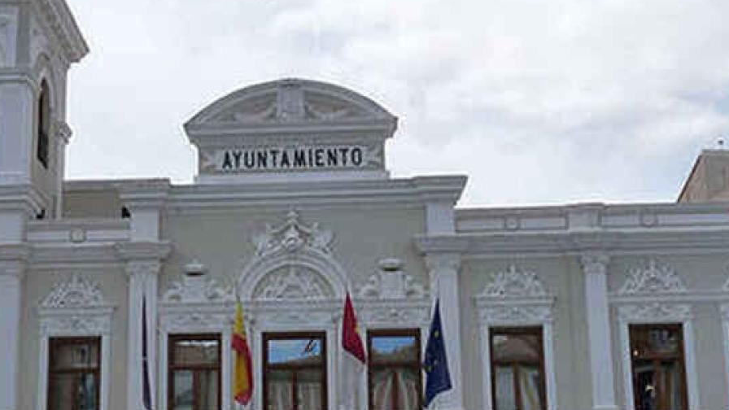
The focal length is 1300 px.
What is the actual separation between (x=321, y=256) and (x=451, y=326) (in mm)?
2665

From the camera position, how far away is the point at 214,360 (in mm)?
23521

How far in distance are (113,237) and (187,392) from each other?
317cm

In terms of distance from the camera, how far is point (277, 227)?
2387cm

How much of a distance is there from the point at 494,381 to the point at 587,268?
8.75 feet

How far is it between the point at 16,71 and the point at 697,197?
16.1m

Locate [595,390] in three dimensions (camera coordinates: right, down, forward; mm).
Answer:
(4099, 3300, 23220)

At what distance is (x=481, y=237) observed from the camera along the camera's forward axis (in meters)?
23.8

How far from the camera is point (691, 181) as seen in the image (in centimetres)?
3177

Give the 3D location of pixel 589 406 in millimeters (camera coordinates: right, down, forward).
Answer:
(3987, 3577, 23222)

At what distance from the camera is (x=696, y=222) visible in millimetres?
24314

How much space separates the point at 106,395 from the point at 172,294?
7.13 feet

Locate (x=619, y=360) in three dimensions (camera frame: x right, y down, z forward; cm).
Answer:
(457, 280, 2354)

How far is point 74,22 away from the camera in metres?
27.4

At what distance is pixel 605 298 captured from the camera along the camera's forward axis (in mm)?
23699

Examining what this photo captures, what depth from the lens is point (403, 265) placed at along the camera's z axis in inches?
936

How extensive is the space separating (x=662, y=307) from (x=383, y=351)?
16.7 ft

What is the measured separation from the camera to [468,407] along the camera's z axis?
75.9 feet
